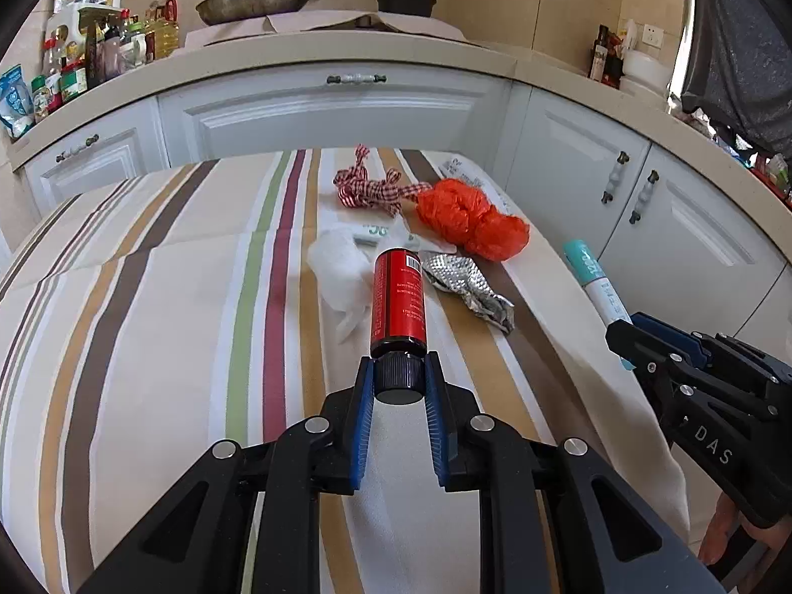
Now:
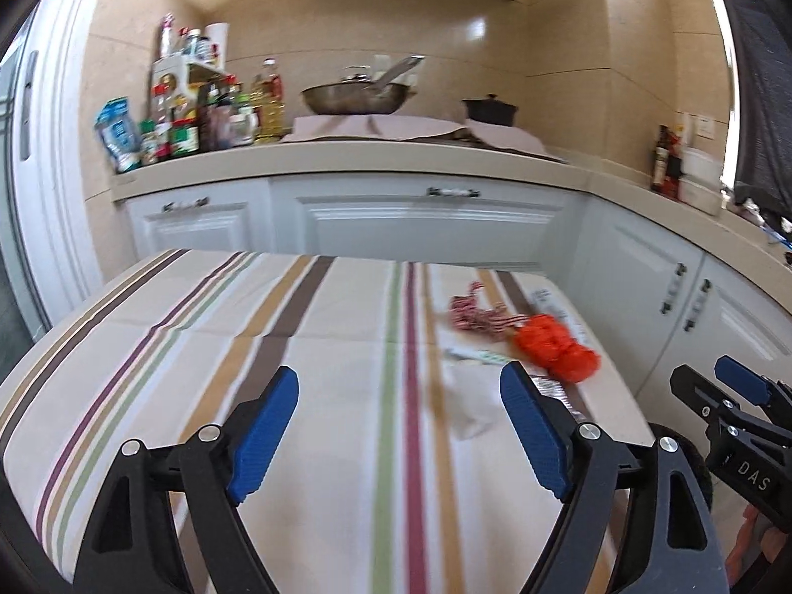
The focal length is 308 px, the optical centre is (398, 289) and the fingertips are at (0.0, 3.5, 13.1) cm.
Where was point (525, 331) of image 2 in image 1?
[424, 196]
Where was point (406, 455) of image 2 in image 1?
[264, 367]
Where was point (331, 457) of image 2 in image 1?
[177, 384]
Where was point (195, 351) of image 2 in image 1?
[68, 292]
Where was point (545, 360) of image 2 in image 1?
[454, 232]
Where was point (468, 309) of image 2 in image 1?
[354, 181]
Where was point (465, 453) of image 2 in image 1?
[339, 354]
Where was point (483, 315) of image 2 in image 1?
[374, 186]
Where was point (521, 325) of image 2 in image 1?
[420, 192]
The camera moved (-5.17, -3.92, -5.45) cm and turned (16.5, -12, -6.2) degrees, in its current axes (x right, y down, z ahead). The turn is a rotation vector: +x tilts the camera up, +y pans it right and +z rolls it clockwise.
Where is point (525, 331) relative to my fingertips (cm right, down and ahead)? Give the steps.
Match in image 1: (424, 196)
Lens distortion: too large to triangulate
Estimated depth ≈ 27.4 cm
Right of the camera ≈ 12.0 cm
Down from the camera ≈ 3.9 cm
Offset = (right, down, depth) - fingertips = (12.0, 3.9, 27.4) - (0.0, 3.5, 13.1) = (12.0, 0.4, 14.3) cm
If I closed now, would that point be between the fingertips? no
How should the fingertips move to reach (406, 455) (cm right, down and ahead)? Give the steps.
Match in image 1: (264, 367)
Lens distortion: too large to triangulate
Estimated depth ≈ 19.5 cm
Right of the camera ≈ 0.6 cm
Down from the camera ≈ 11.7 cm
Offset = (right, down, depth) - fingertips = (0.6, 11.7, 19.5) - (0.0, 3.5, 13.1) = (0.6, 8.2, 6.4) cm
If I closed now, would that point be between the fingertips? no
